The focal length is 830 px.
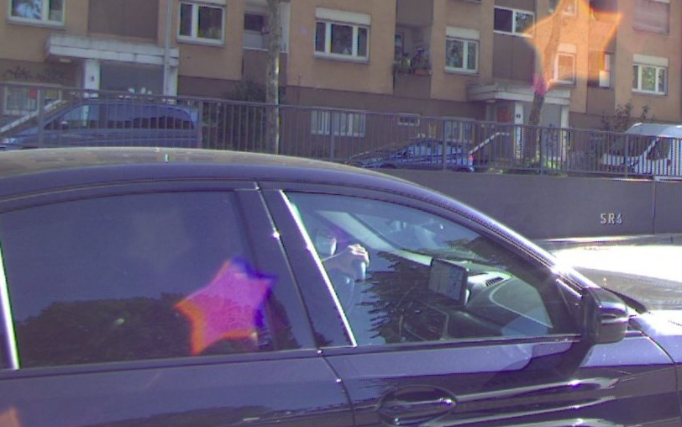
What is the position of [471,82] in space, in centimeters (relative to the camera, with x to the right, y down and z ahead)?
(496, -477, 3083)

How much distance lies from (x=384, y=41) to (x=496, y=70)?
202 inches

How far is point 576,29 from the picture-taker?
33503 mm

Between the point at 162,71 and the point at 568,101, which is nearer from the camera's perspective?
the point at 162,71

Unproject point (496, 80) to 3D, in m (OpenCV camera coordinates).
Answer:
(5.72, -4.69, 29.64)

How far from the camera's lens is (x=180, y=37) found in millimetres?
27157

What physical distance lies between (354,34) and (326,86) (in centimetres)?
222

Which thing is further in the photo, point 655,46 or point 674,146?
point 655,46

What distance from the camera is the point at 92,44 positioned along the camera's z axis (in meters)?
24.1

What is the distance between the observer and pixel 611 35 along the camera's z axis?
34.3 m

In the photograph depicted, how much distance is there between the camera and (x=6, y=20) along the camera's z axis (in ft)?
82.4

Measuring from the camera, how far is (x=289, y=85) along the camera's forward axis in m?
28.7

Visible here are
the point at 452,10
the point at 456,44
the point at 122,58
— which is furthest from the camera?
the point at 456,44

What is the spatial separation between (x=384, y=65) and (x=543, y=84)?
20.1 feet

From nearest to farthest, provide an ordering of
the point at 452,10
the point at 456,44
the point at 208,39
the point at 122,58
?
the point at 122,58
the point at 208,39
the point at 452,10
the point at 456,44

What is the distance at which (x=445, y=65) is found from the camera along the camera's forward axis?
1226 inches

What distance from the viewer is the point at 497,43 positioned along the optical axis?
32.1 m

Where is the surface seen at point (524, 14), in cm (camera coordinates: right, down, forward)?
(757, -786, 3312)

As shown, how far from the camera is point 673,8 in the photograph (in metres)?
35.7

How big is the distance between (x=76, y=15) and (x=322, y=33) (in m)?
8.06

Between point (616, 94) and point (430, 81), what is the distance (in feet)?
30.7

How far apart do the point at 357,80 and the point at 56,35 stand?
33.7ft

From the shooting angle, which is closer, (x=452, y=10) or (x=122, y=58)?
(x=122, y=58)
